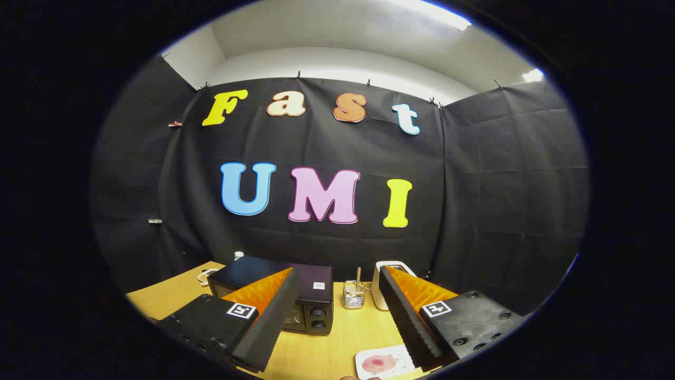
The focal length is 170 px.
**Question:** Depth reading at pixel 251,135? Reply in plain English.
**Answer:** The camera's distance to pixel 251,135 comes out to 83.0cm.

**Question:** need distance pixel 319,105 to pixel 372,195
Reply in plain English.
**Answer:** From pixel 319,105 to pixel 372,195 it is 69.8cm.

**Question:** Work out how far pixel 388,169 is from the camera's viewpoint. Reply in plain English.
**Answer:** Pixel 388,169 appears at a camera distance of 97.2cm.

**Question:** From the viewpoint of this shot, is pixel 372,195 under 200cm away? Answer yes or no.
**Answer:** yes

